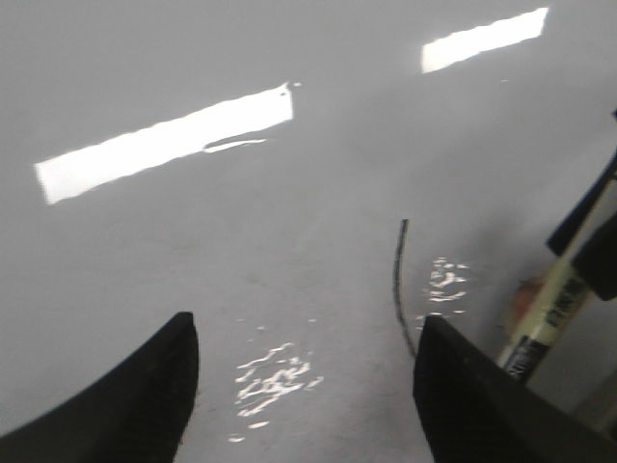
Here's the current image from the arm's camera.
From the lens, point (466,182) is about 30cm away.
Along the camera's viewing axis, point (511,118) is 33cm out.
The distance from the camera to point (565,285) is 19cm.
